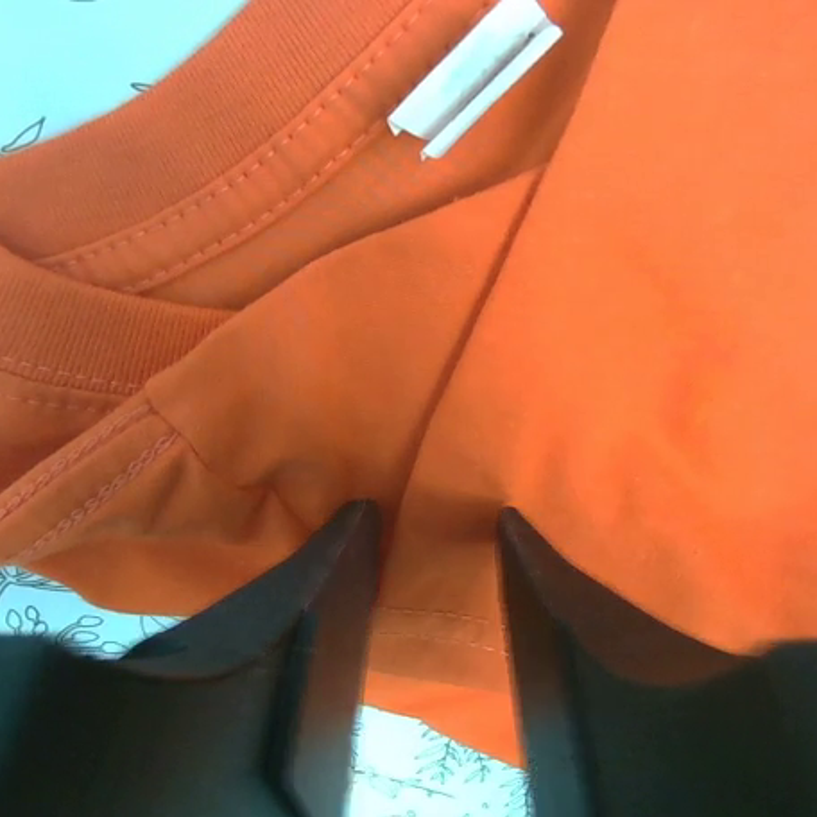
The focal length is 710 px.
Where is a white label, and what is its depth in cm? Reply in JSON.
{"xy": [513, 36], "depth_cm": 10.6}
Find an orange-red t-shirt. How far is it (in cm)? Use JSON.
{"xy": [692, 312], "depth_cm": 13.4}
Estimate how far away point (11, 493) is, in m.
0.116
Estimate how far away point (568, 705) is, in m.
0.076
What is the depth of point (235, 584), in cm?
14.8
